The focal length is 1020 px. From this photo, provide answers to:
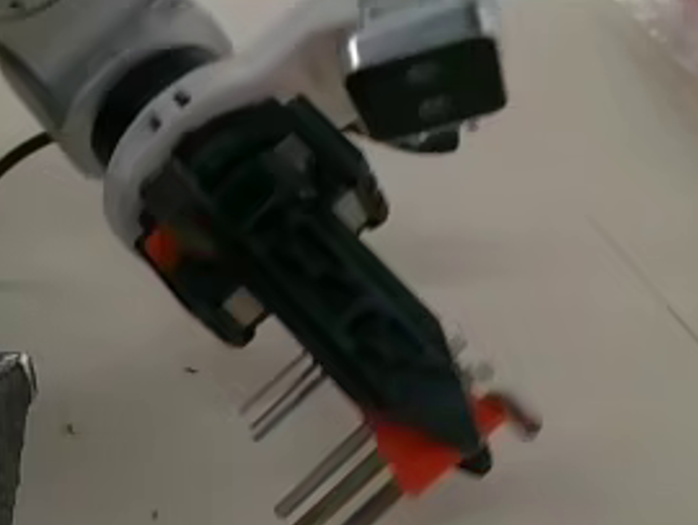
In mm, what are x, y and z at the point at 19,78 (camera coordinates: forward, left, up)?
(304, 99, 55)

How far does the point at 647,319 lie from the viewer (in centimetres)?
42.8

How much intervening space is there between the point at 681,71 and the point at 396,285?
1.500 feet

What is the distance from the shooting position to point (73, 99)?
0.303m

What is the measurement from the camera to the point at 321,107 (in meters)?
0.292

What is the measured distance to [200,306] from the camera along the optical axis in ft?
0.917

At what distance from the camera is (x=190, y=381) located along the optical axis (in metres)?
0.324

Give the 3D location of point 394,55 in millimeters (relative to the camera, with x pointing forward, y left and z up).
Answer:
(274, -11, 54)

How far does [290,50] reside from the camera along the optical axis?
0.283 metres

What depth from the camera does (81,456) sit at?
29.2cm

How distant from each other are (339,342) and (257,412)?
2.86 inches

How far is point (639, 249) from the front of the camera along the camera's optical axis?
47.6 centimetres

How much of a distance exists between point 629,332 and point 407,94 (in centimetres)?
18.1

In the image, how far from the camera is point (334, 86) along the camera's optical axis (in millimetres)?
291

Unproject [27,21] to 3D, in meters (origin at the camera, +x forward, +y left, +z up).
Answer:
(0.291, 0.092, 0.069)

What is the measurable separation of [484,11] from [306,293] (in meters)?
0.086
